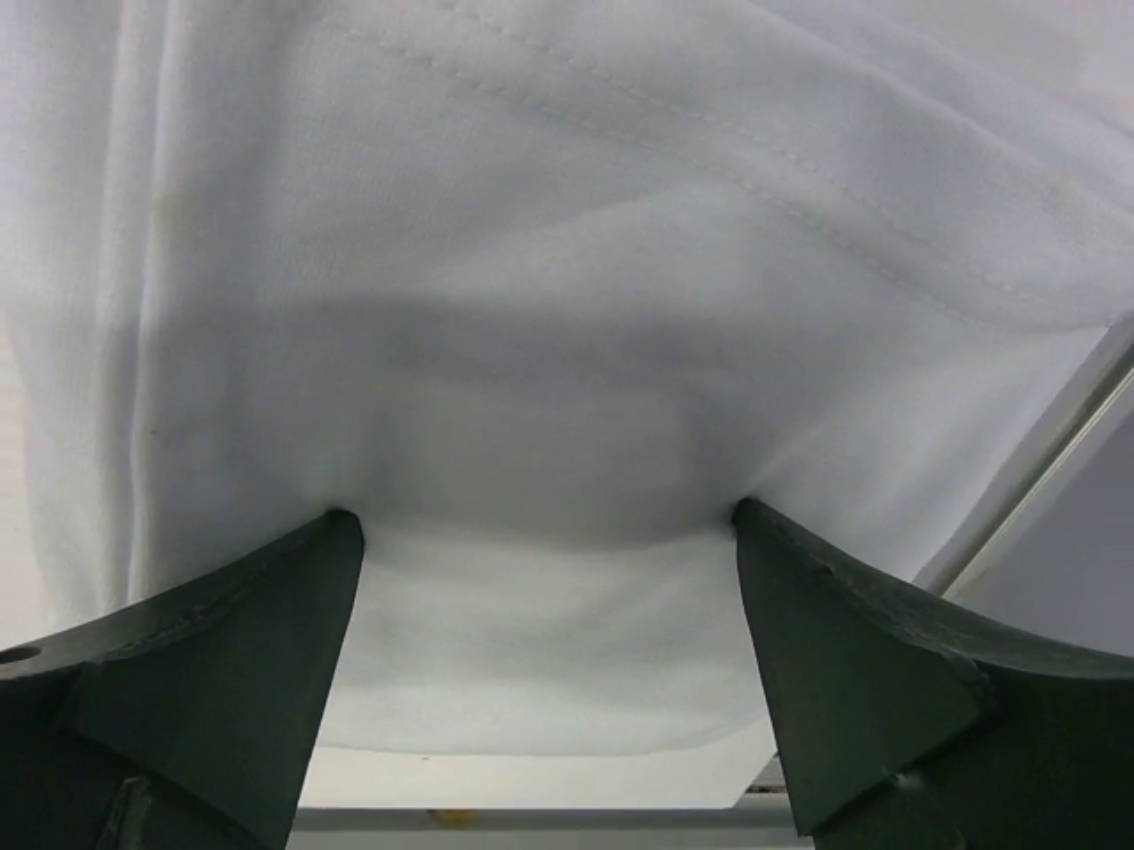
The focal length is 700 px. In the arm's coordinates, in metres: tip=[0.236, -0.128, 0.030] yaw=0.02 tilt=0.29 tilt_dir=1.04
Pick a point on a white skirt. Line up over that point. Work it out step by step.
White skirt: at (567, 266)
Where the gripper would land: (546, 520)
Gap right in the picture ≈ 0.006 m
Gap up in the picture ≈ 0.057 m
Picture right, in the arm's axes = (cos(yaw), sin(yaw)) = (cos(0.02), sin(0.02)) = (1.000, 0.020)
Picture up, in the arm's axes = (-sin(yaw), cos(yaw)) = (-0.020, 1.000)
Move = gap right * picture right + gap up * picture up = 0.006 * (1.000, 0.020) + 0.057 * (-0.020, 1.000) = (0.005, 0.057) m
New position = tip + move = (0.236, -0.128) + (0.005, 0.057) = (0.241, -0.071) m
Length of the move = sqrt(0.005^2 + 0.057^2) = 0.057 m
Lined up already (within 0.02 m)? 0.057 >= 0.02, so no
